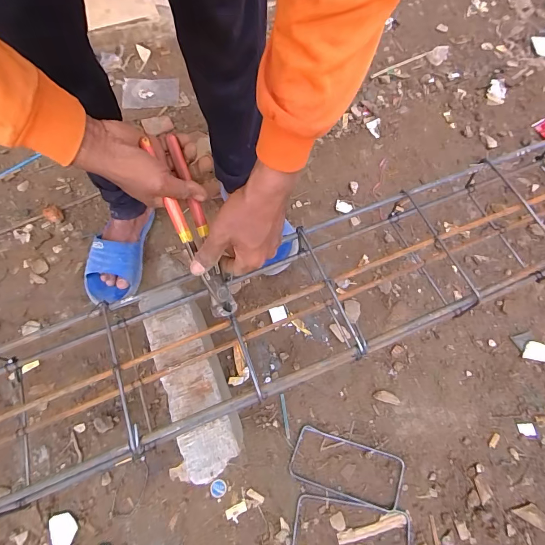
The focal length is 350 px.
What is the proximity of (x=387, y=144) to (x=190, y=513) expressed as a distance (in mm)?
914

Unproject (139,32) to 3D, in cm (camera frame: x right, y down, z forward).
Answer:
(-37.2, -67.1, 98.7)

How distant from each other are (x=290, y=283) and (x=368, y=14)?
565 mm

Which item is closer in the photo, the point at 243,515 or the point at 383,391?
the point at 243,515

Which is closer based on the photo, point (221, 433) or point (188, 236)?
point (188, 236)

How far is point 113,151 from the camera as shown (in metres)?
0.35

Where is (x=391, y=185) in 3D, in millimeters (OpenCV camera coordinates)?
(292, -214, 868)

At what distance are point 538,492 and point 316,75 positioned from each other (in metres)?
0.78

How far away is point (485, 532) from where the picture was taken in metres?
0.60

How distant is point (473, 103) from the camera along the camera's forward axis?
3.166 feet

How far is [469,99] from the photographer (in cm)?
96.9

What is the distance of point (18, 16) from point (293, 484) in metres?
0.77

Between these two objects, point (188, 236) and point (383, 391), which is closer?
point (188, 236)

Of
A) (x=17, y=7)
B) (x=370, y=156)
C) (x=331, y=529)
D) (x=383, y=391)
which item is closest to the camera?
(x=17, y=7)

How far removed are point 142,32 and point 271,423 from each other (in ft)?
3.52

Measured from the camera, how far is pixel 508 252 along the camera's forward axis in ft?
2.61

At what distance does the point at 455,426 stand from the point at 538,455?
0.15 meters

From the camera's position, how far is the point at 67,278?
77.1 cm

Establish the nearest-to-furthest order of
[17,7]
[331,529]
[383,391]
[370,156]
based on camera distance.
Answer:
1. [17,7]
2. [331,529]
3. [383,391]
4. [370,156]

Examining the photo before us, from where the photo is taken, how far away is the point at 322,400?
0.69 metres

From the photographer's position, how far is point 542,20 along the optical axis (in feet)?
3.53

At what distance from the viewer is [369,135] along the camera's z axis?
0.91 m

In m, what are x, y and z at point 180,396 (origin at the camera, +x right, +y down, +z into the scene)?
(-0.130, 0.175, 0.500)
